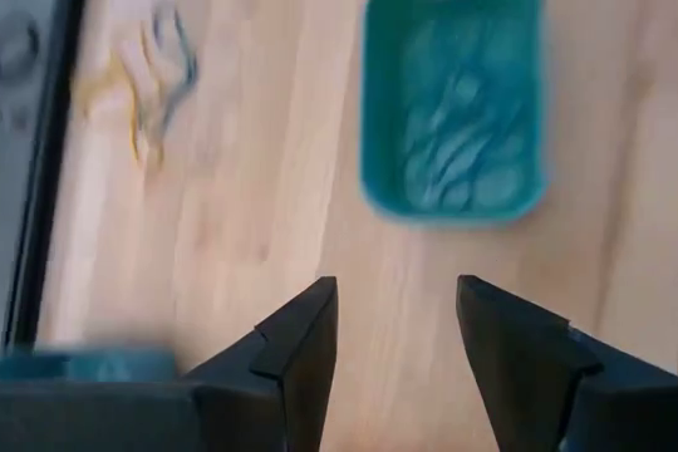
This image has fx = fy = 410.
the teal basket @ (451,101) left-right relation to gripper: right
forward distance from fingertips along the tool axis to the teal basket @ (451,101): 200 mm
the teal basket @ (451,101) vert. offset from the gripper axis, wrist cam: up: 43 mm
